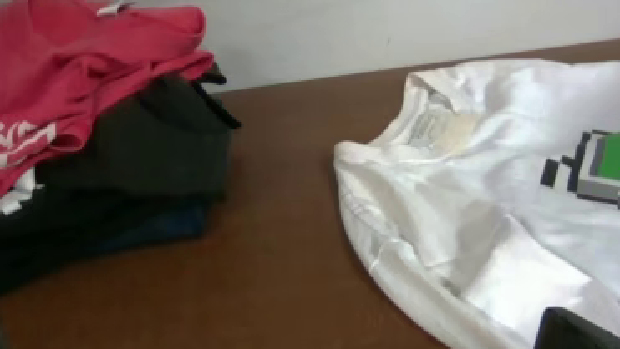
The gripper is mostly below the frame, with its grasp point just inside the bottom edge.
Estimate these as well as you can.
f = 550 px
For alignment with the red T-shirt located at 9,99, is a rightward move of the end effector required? Nope
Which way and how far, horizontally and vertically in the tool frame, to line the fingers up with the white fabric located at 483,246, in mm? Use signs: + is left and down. (-128, 129)
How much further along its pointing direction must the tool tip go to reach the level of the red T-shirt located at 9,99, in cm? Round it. 29
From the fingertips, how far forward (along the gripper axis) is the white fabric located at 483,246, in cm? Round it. 20
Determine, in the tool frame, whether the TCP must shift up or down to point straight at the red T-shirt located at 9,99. down
